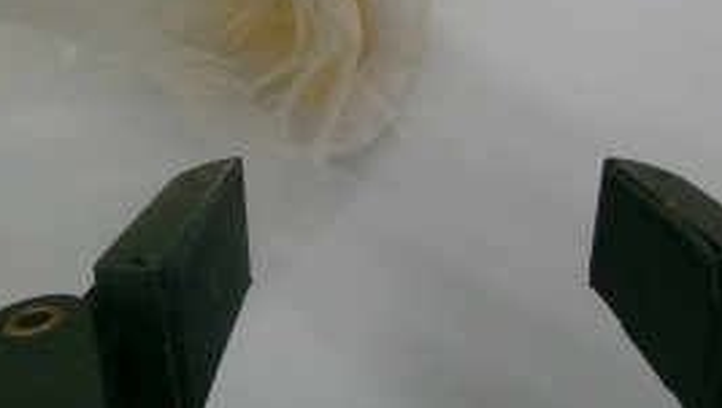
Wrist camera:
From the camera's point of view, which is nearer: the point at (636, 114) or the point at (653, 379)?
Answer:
The point at (653, 379).
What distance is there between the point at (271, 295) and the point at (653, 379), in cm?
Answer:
10.6cm.
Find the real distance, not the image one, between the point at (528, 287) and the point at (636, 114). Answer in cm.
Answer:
7.2cm.
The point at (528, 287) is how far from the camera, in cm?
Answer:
16.3cm.
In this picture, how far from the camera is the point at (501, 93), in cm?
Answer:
20.1cm.
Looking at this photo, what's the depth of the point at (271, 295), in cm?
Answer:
17.6cm.
